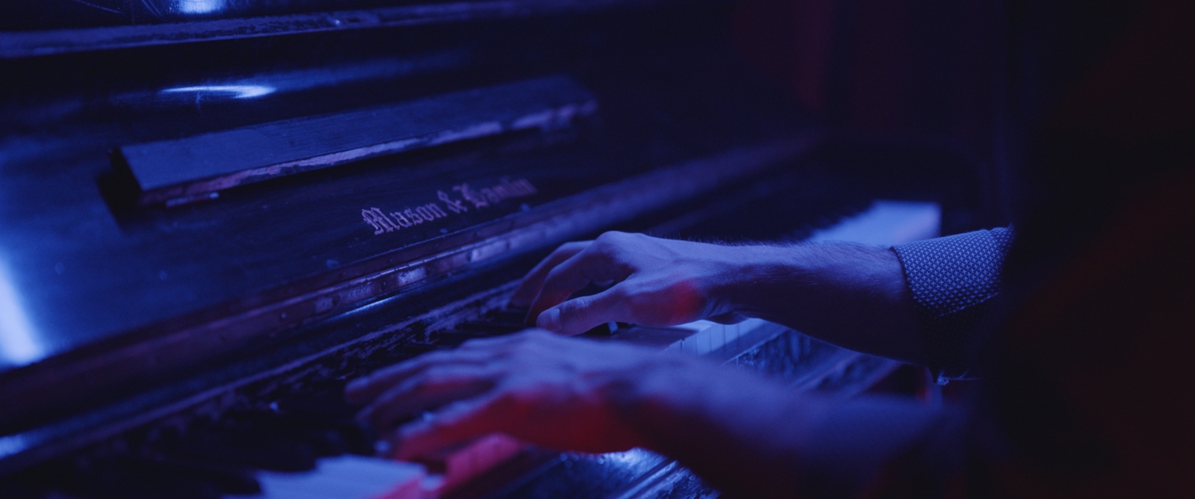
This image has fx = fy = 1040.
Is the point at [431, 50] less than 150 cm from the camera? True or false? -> True.
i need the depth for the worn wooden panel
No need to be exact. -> About 89 cm.
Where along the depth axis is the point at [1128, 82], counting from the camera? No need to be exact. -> About 55 cm.
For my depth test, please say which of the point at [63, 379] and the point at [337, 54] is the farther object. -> The point at [337, 54].
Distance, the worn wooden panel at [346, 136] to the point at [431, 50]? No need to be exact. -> About 19 cm.
